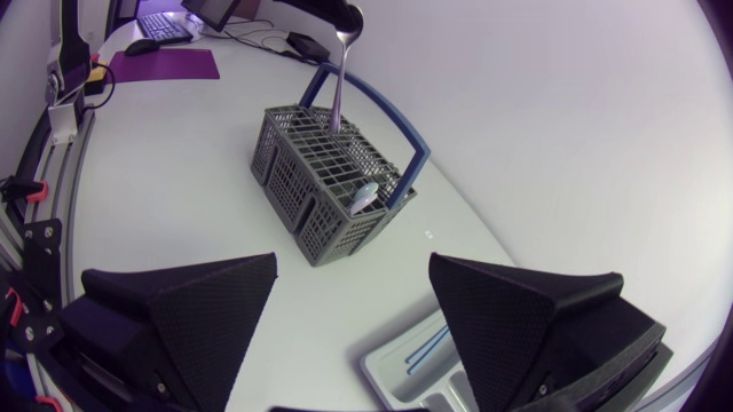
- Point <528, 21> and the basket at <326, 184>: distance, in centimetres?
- around 70.3 cm
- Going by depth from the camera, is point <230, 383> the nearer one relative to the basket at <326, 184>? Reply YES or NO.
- YES
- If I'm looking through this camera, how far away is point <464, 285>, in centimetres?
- around 7.4 cm
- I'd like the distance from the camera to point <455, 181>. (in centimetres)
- around 75.0 cm
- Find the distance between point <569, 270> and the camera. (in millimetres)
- around 501 mm
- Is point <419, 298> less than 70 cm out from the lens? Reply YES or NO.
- YES
